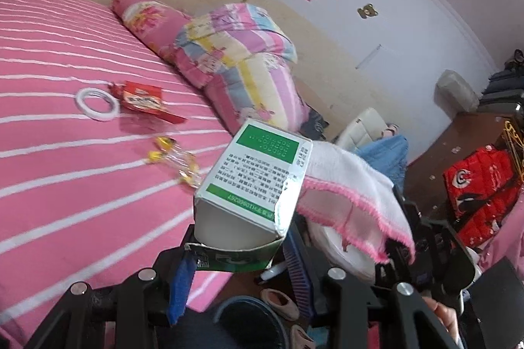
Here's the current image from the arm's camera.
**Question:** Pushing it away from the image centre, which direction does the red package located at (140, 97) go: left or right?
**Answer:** left

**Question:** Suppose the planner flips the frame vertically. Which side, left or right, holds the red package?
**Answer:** left

